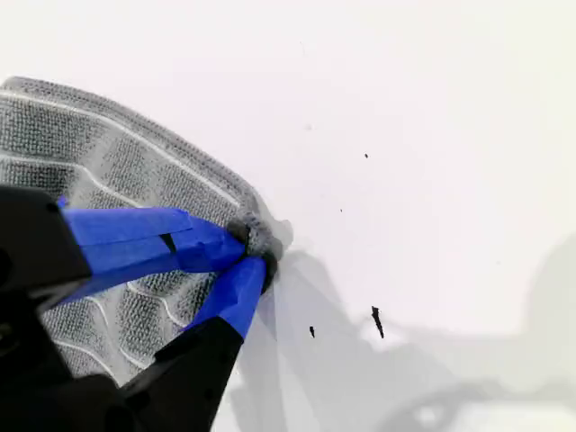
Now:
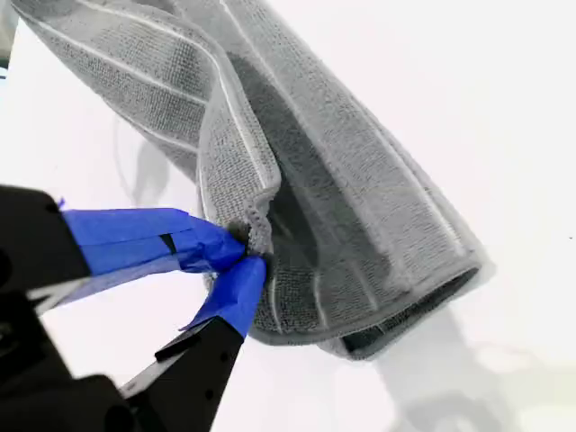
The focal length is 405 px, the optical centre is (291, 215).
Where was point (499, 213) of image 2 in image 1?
out of view
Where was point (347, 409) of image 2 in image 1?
out of view
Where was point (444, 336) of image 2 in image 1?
out of view
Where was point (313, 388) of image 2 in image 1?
out of view
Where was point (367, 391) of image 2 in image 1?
out of view
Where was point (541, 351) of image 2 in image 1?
out of view
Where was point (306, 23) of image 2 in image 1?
out of view
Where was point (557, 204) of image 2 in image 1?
out of view
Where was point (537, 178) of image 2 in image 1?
out of view
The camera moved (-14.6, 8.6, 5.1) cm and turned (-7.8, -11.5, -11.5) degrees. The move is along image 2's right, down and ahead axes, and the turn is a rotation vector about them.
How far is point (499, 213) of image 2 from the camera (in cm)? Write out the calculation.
Same point in image 1: out of view, so can't triangulate
Depth: about 17.0 cm
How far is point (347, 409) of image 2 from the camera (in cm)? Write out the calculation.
Same point in image 1: out of view, so can't triangulate
Depth: about 21.3 cm
